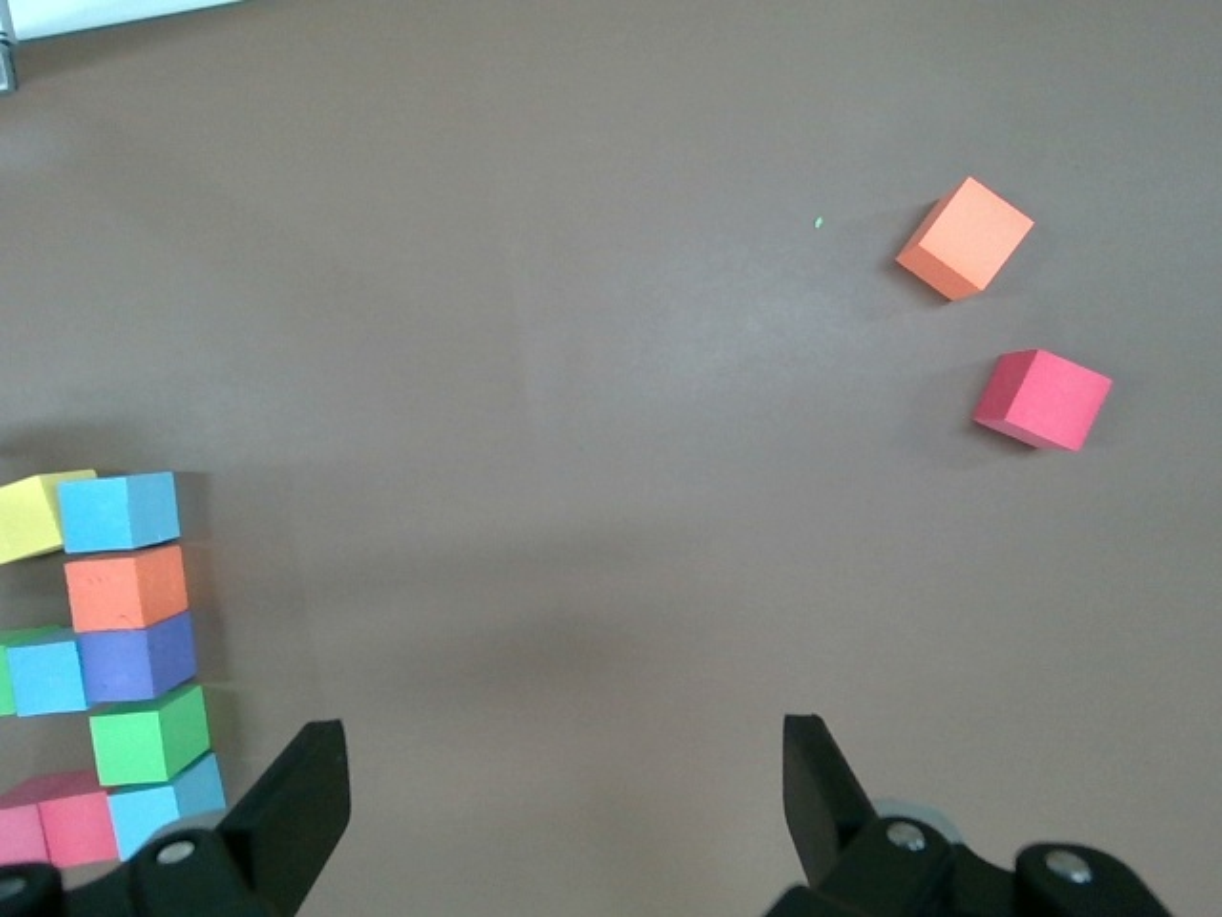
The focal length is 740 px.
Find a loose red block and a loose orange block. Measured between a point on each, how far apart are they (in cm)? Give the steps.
Loose red block: at (1045, 400), depth ≈ 55.9 cm
Loose orange block: at (969, 237), depth ≈ 54.9 cm
Difference across the image ≈ 13.6 cm
Depth difference = 55.9 - 54.9 = 1.0 cm
Straight-line distance = √(difference across the image² + depth difference²) = √(13.6² + 1.0²) = 13.6 cm
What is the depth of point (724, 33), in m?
0.606
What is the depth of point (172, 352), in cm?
65.2
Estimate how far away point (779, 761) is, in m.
0.649
